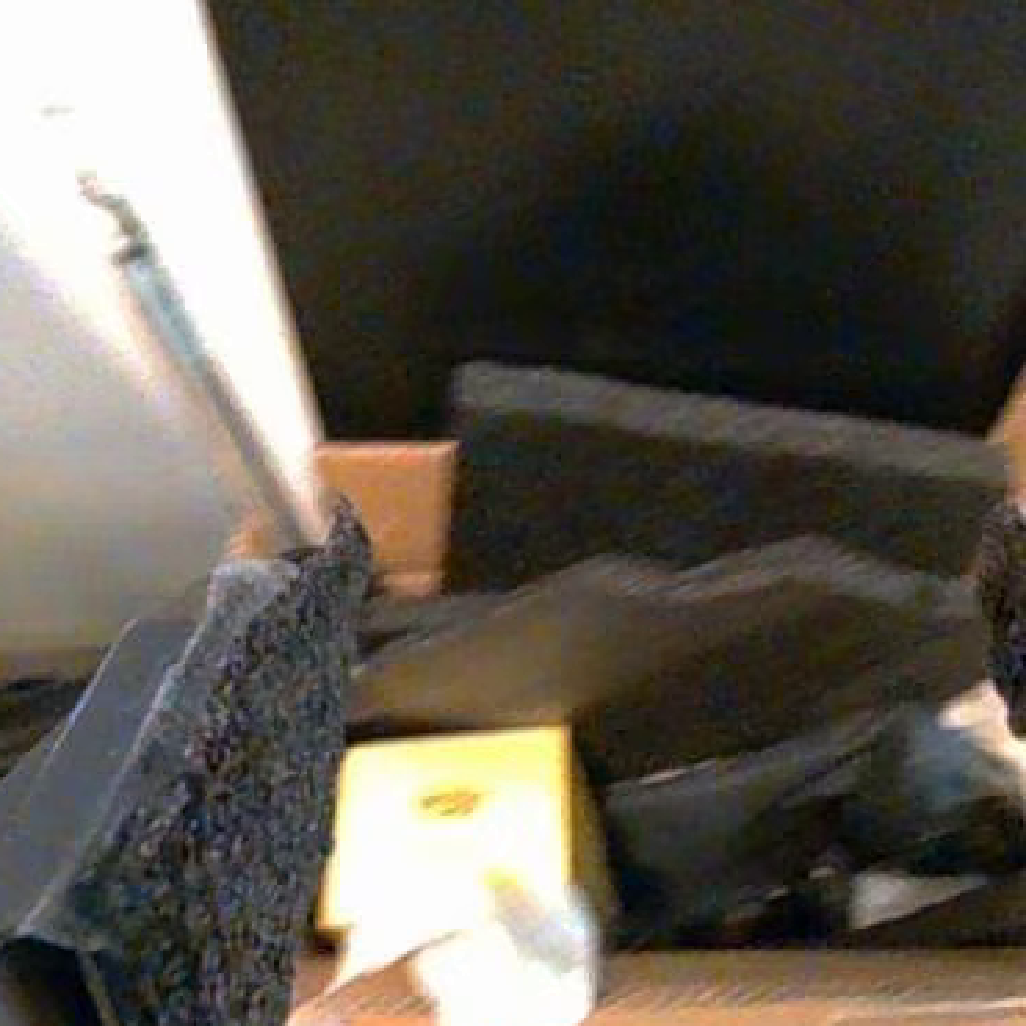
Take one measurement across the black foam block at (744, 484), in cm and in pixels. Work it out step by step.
Real size ≈ 22.3 cm
Opposite edges: (457, 475), (999, 492)
Apparent size = √((999 - 457)² + (492 - 475)²) = 542 px
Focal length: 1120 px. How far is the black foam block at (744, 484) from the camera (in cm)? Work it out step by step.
Distance from the camera = focal length × real size / apparent size = 1120 × 22.3 / 542 = 46.1 cm
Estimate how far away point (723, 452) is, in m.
0.450
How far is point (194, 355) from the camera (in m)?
0.414
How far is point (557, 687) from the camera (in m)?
0.427
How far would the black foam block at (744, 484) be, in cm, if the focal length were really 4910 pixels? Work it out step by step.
Distance from the camera = focal length × real size / apparent size = 4910 × 22.3 / 542 = 202.0 cm
